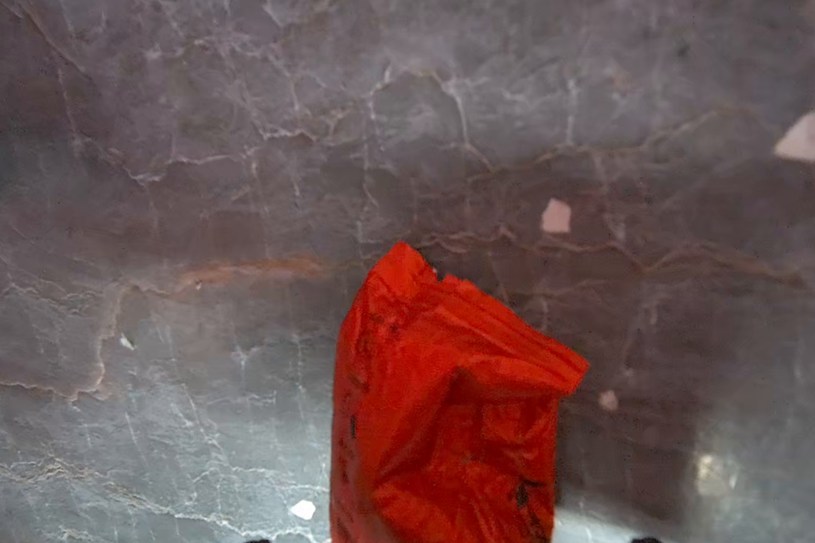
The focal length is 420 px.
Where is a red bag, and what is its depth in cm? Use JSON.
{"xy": [442, 446], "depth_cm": 9.4}
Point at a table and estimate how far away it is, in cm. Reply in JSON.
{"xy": [107, 346], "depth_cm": 14.5}
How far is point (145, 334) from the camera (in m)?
0.139
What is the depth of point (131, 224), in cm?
13.0
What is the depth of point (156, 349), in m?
0.139
